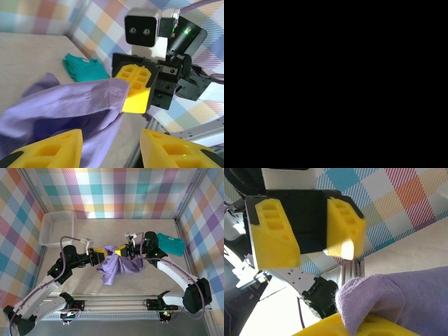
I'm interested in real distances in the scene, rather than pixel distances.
Between pixel (x=249, y=299) and pixel (x=270, y=292), the distance is 2463 millimetres.
Between pixel (x=258, y=321) and pixel (x=417, y=203), the distance is 820 millimetres.
Between pixel (x=378, y=330) and pixel (x=267, y=291), the distance is 1097 millimetres.
From where the picture was taken, pixel (x=270, y=292) is about 1041 millimetres away.
Of the two, pixel (x=417, y=203) and pixel (x=267, y=291), the one nearest the camera is pixel (x=417, y=203).
By my estimate, pixel (x=258, y=321) is 859 millimetres from the camera.
